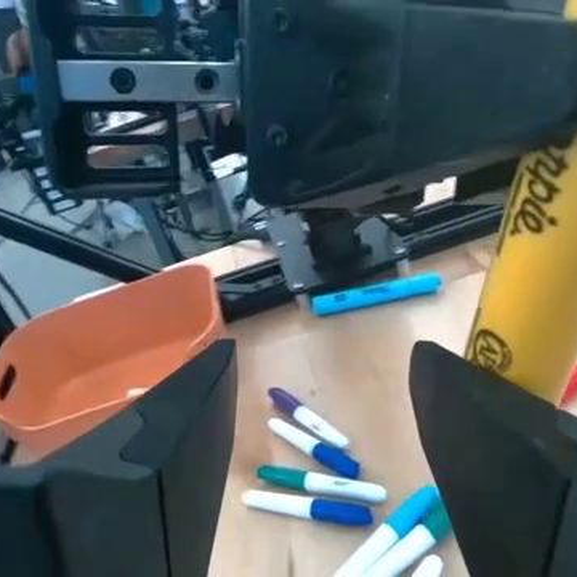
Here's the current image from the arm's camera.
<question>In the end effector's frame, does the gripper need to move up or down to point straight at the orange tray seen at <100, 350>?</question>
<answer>down</answer>
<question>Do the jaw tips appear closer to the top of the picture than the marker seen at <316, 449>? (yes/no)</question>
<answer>Yes.</answer>
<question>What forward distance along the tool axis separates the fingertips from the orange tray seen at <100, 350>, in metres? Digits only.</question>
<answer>0.362</answer>
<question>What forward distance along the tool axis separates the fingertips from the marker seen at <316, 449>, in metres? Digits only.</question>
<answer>0.205</answer>
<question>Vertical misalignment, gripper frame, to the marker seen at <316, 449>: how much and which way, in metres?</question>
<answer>down 0.179</answer>
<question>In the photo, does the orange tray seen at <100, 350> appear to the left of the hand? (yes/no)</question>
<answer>Yes.</answer>
